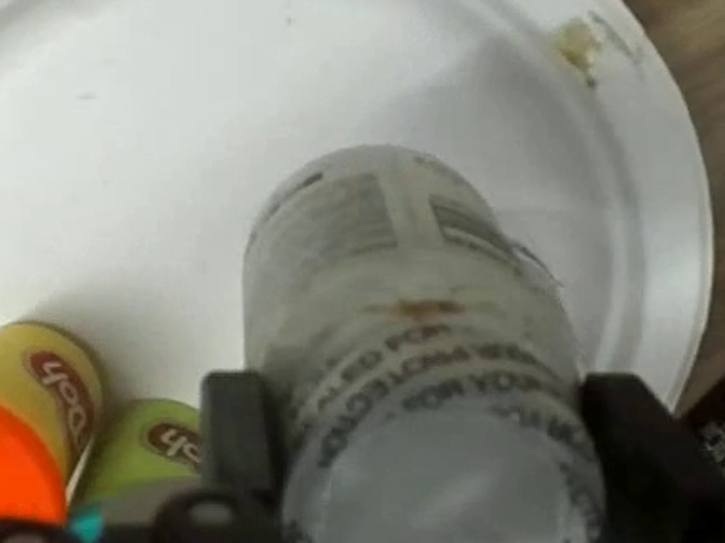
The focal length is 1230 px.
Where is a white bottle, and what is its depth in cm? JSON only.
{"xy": [409, 343], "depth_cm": 15.2}
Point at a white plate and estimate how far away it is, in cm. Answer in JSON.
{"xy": [207, 7], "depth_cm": 27.2}
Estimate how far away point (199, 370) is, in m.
0.322
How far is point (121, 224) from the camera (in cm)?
30.2
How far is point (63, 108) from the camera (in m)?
0.287
